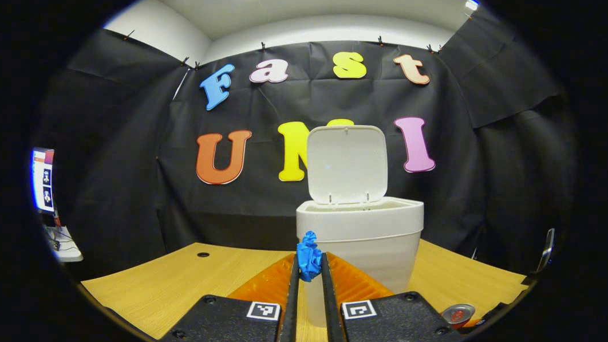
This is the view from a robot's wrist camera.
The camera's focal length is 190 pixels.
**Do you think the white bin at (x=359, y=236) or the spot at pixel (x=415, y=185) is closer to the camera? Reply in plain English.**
The white bin at (x=359, y=236) is closer to the camera.

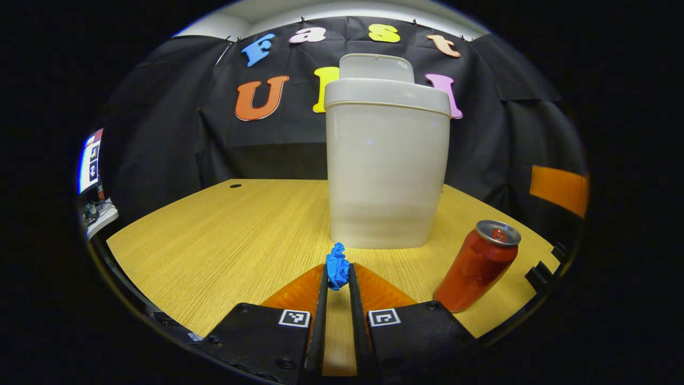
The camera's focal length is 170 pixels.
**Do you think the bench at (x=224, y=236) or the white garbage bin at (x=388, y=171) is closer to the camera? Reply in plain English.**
The white garbage bin is closer to the camera.

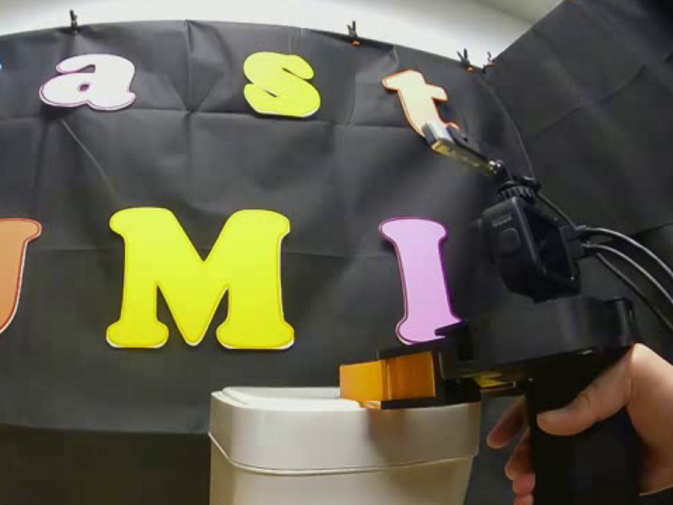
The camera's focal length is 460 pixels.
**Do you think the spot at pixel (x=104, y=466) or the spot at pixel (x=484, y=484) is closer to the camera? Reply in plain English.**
The spot at pixel (x=104, y=466) is closer to the camera.

